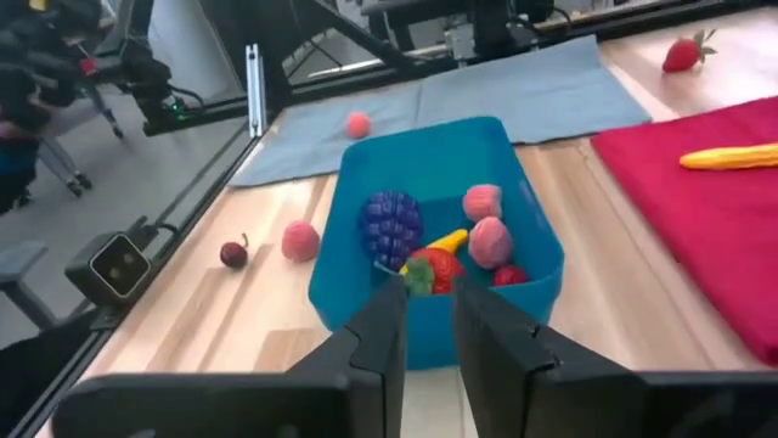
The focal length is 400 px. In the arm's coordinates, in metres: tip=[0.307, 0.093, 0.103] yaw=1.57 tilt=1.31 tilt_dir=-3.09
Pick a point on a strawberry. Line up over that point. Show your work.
Strawberry: at (503, 275)
Spot straight below the gripper: below the picture
Error right in the picture ≈ 0.039 m
Error up in the picture ≈ 0.099 m
Picture right, in the arm's axes = (cos(yaw), sin(yaw)) = (cos(1.57), sin(1.57)) = (0.001, 1.000)
Picture up, in the arm's axes = (-sin(yaw), cos(yaw)) = (-1.000, 0.001)
Move = error right × picture right + error up × picture up = 0.039 × (0.001, 1.000) + 0.099 × (-1.000, 0.001) = (-0.099, 0.039) m
New position = tip + move = (0.307, 0.093) + (-0.099, 0.039) = (0.208, 0.132) m
Distance to move = √((-0.099)² + 0.039²) = 0.106 m
Lined up before moving (within 0.02 m)? 0.106 ≥ 0.02, so no
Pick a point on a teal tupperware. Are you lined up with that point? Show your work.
Teal tupperware: at (430, 162)
Spot straight below the gripper: below the picture
Error right in the picture ≈ 0.007 m
Error up in the picture ≈ 0.223 m
Picture right, in the arm's axes = (cos(yaw), sin(yaw)) = (cos(1.57), sin(1.57)) = (0.001, 1.000)
Picture up, in the arm's axes = (-sin(yaw), cos(yaw)) = (-1.000, 0.001)
Move = error right × picture right + error up × picture up = 0.007 × (0.001, 1.000) + 0.223 × (-1.000, 0.001) = (-0.223, 0.007) m
New position = tip + move = (0.307, 0.093) + (-0.223, 0.007) = (0.084, 0.100) m
Distance to move = √((-0.223)² + 0.007²) = 0.223 m
Lined up (within 0.02 m)? 0.223 ≥ 0.02, so no
